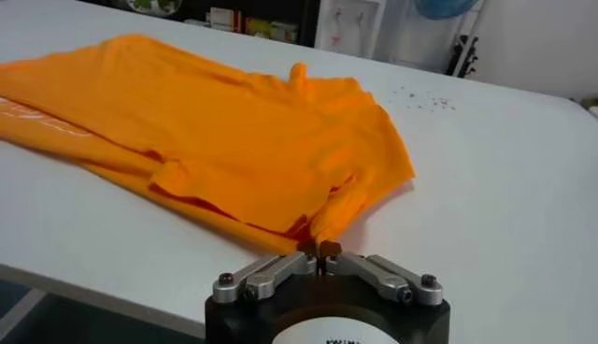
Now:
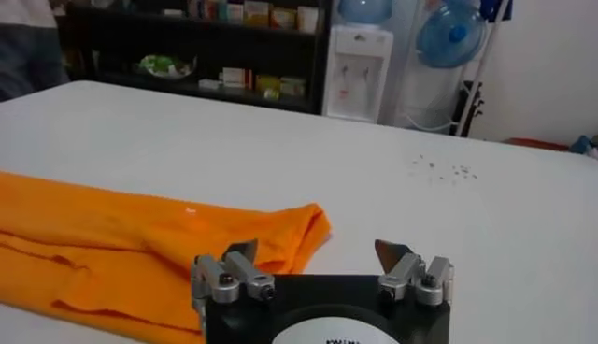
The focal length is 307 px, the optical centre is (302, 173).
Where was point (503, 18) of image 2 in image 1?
out of view
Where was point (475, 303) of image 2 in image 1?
[435, 206]
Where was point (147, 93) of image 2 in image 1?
[122, 14]
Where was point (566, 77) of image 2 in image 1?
[563, 36]
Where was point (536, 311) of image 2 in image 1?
[491, 215]
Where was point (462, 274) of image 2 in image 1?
[426, 183]
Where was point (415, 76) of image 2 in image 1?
[411, 27]
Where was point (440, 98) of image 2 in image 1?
[434, 53]
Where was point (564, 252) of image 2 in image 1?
[527, 173]
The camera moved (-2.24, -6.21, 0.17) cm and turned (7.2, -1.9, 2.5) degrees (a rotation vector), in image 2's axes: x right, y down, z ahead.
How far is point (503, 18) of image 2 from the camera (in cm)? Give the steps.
In image 1: out of view, so can't triangulate
Depth by eye: about 132.0 cm
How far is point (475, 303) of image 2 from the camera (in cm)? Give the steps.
In image 1: (435, 206)
Lens distortion: small
Corrected for the turn = (435, 206) rotated by (-7.2, 1.9, -2.5) degrees = (452, 240)
Parallax in y = 240 - 303 = -63 px
Pixels from centre = 240 - 173 = 67 px
Depth = (focal length * move down - pixels from centre * move ahead) / parallax = (307 * (-6.21) - 67 * 0.17) / (-63) = (-1906.47 - 11.39) / (-63) = -1917.86 / (-63) = 30.4 cm
